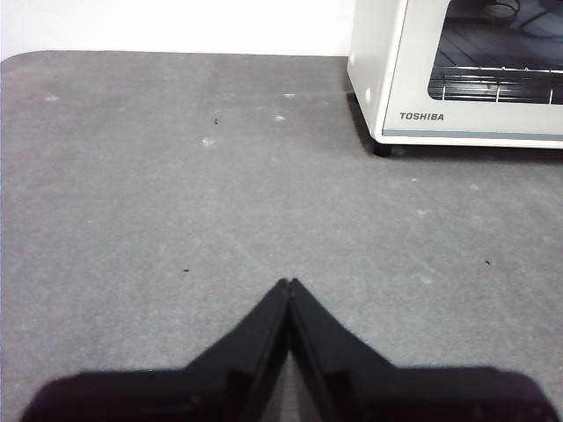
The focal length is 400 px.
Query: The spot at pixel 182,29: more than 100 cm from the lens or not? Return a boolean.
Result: false
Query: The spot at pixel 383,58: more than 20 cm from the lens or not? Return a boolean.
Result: true
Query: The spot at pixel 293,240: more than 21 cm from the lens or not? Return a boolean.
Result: true
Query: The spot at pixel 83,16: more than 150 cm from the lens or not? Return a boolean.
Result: false
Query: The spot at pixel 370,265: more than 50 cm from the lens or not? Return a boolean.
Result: false
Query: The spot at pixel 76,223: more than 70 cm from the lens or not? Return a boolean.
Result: false
